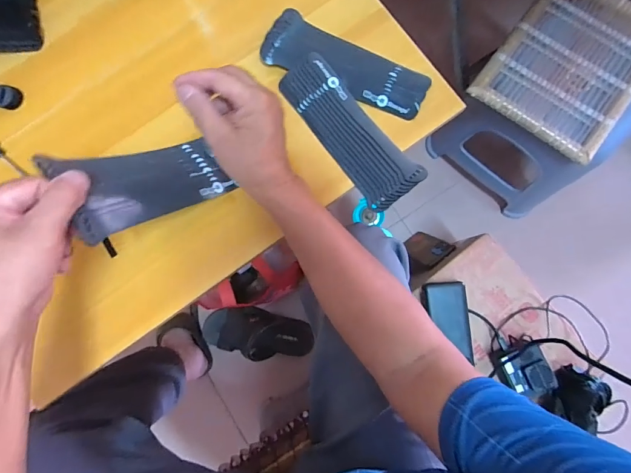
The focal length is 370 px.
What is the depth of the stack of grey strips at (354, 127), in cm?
43.8
